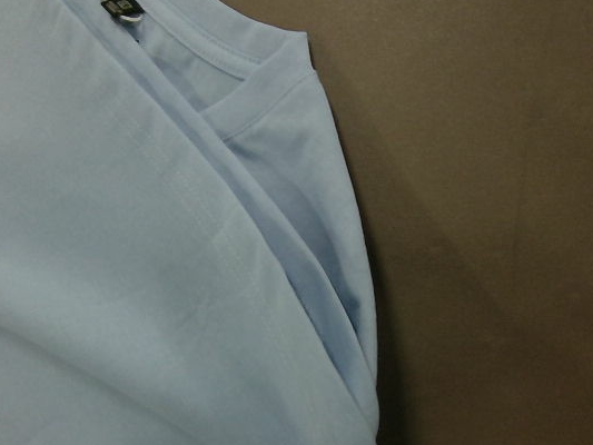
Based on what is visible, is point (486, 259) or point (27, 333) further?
point (27, 333)

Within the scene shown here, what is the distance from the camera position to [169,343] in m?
0.207

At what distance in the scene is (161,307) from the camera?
21.4cm

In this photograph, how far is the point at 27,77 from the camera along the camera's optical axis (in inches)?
10.23

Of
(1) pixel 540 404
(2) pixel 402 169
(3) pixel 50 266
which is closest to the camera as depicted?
(1) pixel 540 404

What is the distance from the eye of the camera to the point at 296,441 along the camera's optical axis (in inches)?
6.83

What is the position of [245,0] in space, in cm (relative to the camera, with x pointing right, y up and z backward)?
(-2.2, 9.5, -22.3)

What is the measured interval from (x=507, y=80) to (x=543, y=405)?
108 millimetres

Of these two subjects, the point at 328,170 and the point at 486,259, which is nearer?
the point at 486,259

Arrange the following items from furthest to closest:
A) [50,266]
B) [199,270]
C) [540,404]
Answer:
1. [50,266]
2. [199,270]
3. [540,404]

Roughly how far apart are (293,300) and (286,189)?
1.75 inches

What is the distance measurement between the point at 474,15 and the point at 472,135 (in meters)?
0.044

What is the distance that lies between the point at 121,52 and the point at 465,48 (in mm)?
154

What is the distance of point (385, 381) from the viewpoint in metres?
0.177

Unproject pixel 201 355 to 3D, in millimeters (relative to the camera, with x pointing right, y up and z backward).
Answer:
(-37, -52, -201)

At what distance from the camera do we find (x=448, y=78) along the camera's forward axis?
0.185 metres

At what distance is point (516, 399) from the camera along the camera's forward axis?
0.162 m

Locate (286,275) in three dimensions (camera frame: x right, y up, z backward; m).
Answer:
(-0.004, -0.020, -0.192)

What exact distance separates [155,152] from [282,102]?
61 millimetres

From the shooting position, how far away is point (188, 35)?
0.230 metres

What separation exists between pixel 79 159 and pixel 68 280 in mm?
57

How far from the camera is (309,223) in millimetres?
196

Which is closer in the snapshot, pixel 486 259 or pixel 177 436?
pixel 486 259
